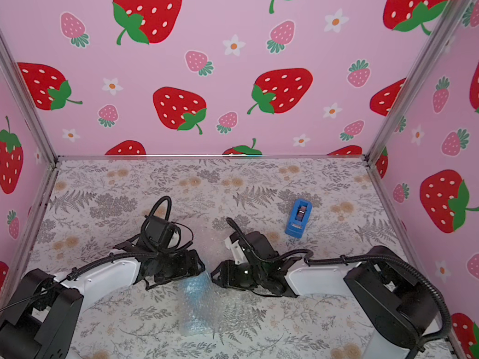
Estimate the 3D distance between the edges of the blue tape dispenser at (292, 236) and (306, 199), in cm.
12.8
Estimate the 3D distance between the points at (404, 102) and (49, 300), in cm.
113.3
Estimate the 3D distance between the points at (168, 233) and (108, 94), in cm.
56.2
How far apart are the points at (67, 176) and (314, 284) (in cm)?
90.5
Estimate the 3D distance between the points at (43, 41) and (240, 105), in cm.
61.8
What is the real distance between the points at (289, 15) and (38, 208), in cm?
98.1
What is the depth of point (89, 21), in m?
0.905
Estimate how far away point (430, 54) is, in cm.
94.1
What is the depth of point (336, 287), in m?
0.575
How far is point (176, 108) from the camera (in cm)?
112.3
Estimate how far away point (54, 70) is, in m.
1.004
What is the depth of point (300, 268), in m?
0.662
